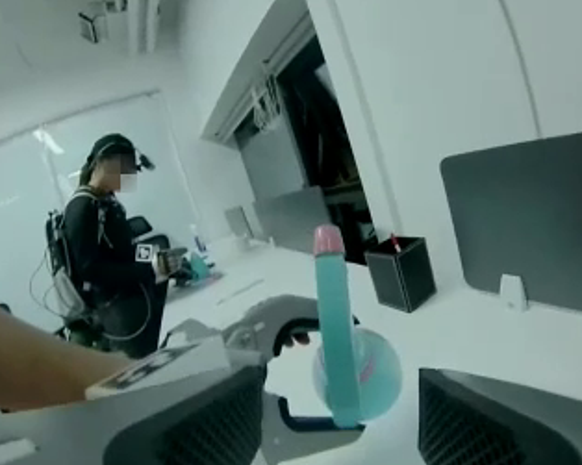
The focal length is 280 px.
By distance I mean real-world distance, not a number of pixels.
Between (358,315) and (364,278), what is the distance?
0.160m

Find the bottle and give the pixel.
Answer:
[345,351]

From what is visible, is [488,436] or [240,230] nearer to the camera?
[488,436]

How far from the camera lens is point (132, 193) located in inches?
93.87

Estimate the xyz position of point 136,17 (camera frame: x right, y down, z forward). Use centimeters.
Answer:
(-125.0, -161.1, 174.0)

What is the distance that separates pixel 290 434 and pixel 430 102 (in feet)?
2.299

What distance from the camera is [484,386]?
0.241ft

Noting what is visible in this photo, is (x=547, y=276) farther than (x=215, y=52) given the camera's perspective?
No

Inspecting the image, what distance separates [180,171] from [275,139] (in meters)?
1.080

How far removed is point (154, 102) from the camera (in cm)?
237.0

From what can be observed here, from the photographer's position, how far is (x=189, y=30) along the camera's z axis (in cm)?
191.6

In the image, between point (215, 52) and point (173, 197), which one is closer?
point (215, 52)

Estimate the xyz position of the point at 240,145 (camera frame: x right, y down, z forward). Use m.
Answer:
(-0.507, -0.838, 2.663)

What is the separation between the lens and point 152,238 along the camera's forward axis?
2.387 m

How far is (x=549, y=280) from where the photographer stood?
27.7cm

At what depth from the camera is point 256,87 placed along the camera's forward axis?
5.204ft

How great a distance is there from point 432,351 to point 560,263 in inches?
8.33

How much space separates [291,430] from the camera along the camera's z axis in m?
0.168
